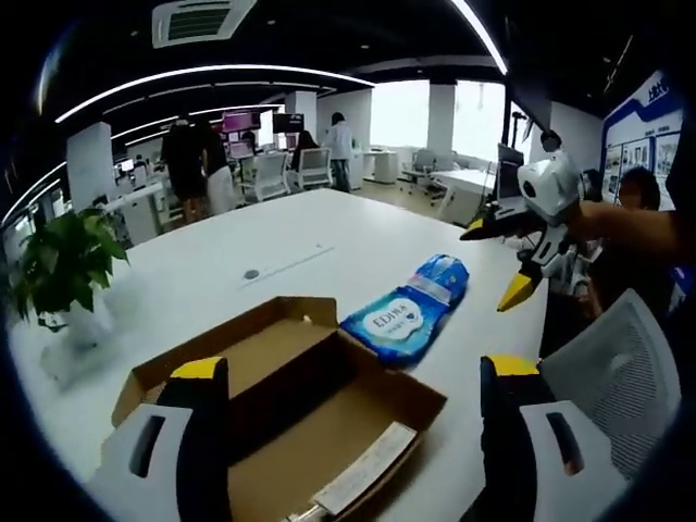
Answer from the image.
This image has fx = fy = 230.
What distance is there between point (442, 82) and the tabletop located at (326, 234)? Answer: 530 centimetres.
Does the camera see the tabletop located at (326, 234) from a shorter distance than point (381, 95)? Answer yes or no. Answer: Yes.
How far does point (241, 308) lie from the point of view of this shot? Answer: 41 centimetres.
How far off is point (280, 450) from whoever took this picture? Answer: 19 centimetres.
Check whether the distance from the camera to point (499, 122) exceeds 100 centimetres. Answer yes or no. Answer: Yes.
